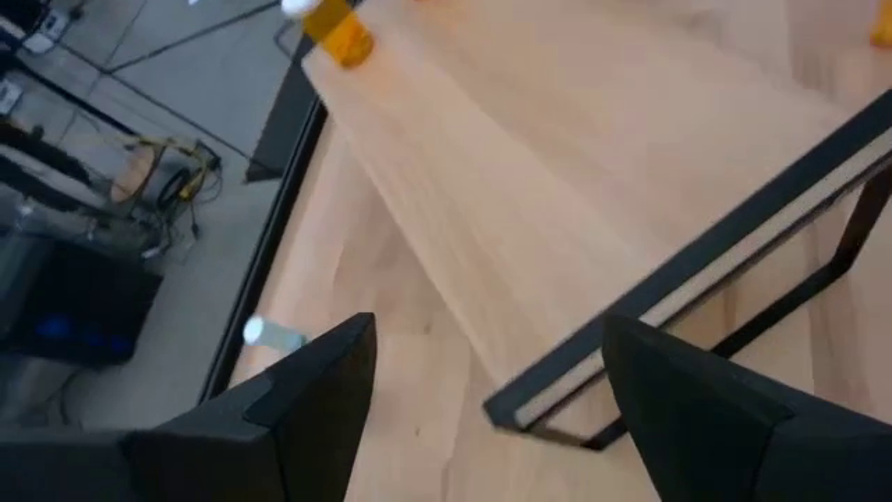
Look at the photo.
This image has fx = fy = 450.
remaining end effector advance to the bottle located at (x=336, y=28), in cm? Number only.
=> 30.5
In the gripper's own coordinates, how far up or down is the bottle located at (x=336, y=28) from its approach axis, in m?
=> up by 0.104
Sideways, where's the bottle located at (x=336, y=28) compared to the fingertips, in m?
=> left by 0.102
